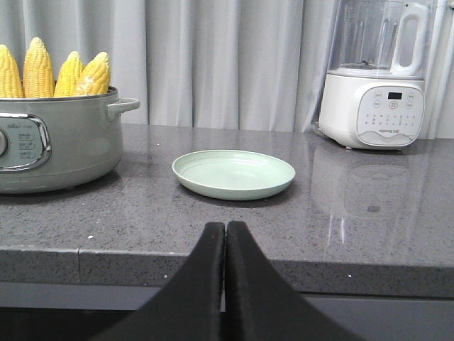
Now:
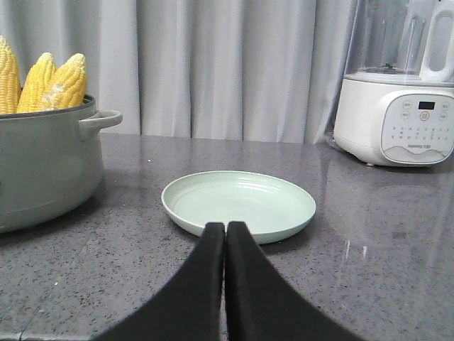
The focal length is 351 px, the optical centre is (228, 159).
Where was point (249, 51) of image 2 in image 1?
[244, 50]
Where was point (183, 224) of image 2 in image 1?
[190, 186]
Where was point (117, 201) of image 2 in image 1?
[135, 172]
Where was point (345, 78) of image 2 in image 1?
[327, 73]
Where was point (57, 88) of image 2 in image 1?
[89, 79]
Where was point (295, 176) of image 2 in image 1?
[283, 156]
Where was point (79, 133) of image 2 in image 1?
[107, 114]
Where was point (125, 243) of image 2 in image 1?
[145, 199]
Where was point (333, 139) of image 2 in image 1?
[318, 128]
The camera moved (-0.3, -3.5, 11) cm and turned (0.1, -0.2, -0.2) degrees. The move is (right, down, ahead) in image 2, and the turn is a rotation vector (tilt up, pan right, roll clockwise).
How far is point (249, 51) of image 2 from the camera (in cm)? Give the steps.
Same point in image 1: (244, 50)
Lens distortion: small
With the camera's turn undone = (244, 50) rotated by (-0.1, 0.2, 0.2) degrees = (246, 51)
Parallax in x = 246 - 249 = -3 px, too small to triangulate
Depth by eye ≈ 82.3 cm
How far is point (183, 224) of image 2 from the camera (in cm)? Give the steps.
Same point in image 1: (190, 186)
Lens distortion: small
With the camera's turn undone = (190, 186) rotated by (-0.1, 0.2, 0.2) degrees = (191, 186)
Parallax in y = 186 - 224 = -38 px
Pixels from centre = 186 - 159 = 27 px
Depth = (focal length · move down - pixels from centre · move ahead) / parallax = (351 · (-3.5) - 27 · 11) / (-38) = (-1228.5 - 297) / (-38) = -1525.5 / (-38) = 40.1 cm
